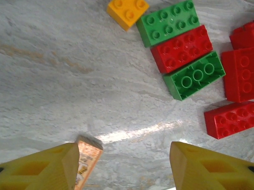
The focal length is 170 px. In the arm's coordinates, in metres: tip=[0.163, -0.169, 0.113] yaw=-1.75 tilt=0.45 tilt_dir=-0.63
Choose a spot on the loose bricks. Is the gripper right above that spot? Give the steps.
Loose bricks: pixel (182, 48)
Going straight down, the gripper lands at: (105, 116)
Error right in the picture: about 0.084 m
Error up in the picture: about 0.076 m
Picture right, in the arm's axes = (cos(yaw), sin(yaw)) = (cos(-1.75), sin(-1.75)) = (-0.178, -0.984)
Picture up, in the arm's axes = (-sin(yaw), cos(yaw)) = (0.984, -0.178)
Move = error right * picture right + error up * picture up = 0.084 * (-0.178, -0.984) + 0.076 * (0.984, -0.178) = (0.060, -0.096) m
Target = tip + move = (0.163, -0.169) + (0.060, -0.096) = (0.223, -0.265) m
Length of the move = sqrt(0.060^2 + (-0.096)^2) = 0.113 m
Lined up (within 0.02 m)? 0.113 >= 0.02, so no
